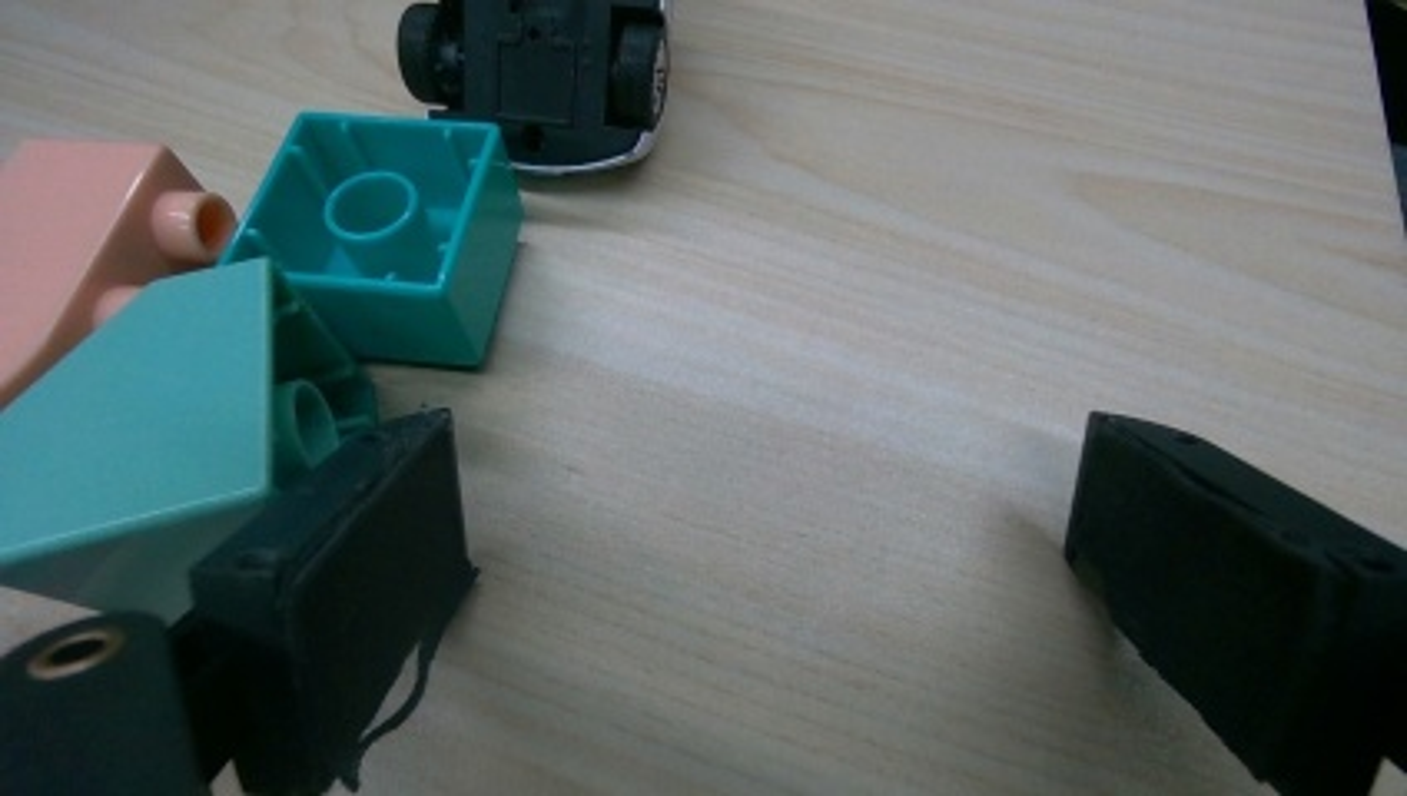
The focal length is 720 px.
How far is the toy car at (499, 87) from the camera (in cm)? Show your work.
Physical size ≈ 4.4 cm
Edge pixels: (406, 87), (665, 87)
Size in pixels = 665 − 406 = 259 px
Depth = focal length × physical size / size in pixels = 720 × 4.4 / 259 = 12.2 cm
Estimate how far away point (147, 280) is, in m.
0.09
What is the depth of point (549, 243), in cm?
12.8
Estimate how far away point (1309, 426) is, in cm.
11.0
